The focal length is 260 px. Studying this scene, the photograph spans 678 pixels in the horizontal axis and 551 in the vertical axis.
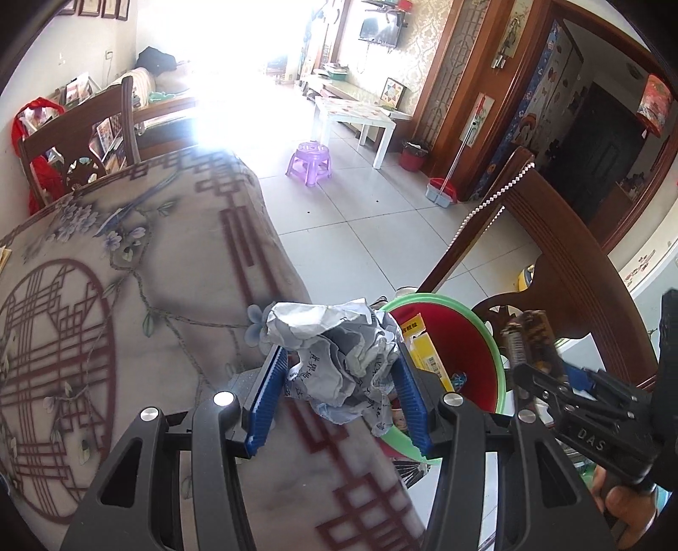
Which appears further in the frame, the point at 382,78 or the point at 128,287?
the point at 382,78

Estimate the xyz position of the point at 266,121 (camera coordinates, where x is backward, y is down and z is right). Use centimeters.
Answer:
(-231.5, -176.3, -77.8)

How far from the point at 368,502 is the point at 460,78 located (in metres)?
2.449

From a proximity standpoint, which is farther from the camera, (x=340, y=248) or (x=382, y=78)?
(x=382, y=78)

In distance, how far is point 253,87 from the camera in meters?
3.178

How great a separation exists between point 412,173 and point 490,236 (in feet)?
2.874

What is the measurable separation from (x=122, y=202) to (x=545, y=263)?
0.727 meters

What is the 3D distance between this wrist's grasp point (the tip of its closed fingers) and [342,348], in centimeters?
2.6

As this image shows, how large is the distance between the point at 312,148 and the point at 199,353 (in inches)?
67.48

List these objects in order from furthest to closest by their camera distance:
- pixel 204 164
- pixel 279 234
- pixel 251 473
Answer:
pixel 279 234
pixel 204 164
pixel 251 473

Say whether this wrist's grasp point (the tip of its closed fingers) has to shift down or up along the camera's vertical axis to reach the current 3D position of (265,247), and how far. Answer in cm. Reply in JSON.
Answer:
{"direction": "up", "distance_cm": 8.6}

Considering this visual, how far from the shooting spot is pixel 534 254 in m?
1.873

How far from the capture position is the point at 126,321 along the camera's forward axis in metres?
0.238

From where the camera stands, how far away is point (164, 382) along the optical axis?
0.704 feet

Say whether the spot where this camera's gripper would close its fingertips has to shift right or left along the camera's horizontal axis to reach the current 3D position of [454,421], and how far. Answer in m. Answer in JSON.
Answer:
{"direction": "right", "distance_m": 0.036}

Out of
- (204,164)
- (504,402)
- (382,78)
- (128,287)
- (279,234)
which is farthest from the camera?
(382,78)

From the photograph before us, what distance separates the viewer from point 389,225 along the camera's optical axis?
1.610 meters

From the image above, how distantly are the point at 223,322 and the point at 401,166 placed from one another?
90.83 inches

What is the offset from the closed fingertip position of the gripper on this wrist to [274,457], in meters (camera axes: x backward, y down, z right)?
(-0.069, 0.126, -0.060)

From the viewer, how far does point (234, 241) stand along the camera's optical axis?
0.338m

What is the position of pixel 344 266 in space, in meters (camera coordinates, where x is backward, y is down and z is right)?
(-1.344, -0.099, 0.030)

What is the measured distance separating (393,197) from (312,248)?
83.1 cm

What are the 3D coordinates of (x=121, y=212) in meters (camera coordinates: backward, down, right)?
(-0.331, -0.131, -0.389)

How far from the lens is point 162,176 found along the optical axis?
0.402 m

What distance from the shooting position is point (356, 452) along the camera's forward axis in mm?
216

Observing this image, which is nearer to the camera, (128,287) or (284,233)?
(128,287)

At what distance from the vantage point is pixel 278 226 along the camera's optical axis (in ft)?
4.644
